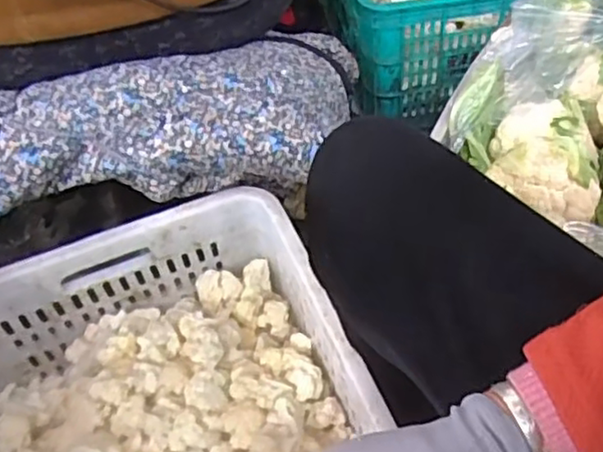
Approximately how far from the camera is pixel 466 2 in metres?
0.934

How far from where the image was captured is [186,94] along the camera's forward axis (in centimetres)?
66.5

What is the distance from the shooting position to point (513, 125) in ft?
2.480

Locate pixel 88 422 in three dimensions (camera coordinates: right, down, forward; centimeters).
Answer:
(-18.5, 17.4, 67.2)

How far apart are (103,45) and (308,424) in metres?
0.432

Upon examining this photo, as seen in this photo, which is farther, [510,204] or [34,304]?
[34,304]

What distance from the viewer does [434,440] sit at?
0.341 m

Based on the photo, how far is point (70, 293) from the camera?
0.759 metres

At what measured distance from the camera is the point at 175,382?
695 mm

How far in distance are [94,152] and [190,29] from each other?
15.9 cm

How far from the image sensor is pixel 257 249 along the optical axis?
79.9cm

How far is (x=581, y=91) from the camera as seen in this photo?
79.4 cm

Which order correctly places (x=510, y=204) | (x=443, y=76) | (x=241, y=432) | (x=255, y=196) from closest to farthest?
1. (x=510, y=204)
2. (x=241, y=432)
3. (x=255, y=196)
4. (x=443, y=76)

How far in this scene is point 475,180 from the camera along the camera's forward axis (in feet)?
1.564

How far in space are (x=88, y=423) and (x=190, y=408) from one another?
0.088 meters

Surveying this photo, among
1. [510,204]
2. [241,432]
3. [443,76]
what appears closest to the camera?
[510,204]

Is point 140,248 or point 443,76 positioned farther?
point 443,76

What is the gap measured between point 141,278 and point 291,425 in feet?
0.805

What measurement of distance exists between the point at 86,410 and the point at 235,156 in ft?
0.879

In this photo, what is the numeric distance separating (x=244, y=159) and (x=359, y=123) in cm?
18.7

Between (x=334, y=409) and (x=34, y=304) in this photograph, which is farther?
(x=34, y=304)

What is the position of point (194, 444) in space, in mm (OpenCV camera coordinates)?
(-92, 197, 662)

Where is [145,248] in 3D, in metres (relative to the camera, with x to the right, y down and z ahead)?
(-0.157, 0.020, 0.750)
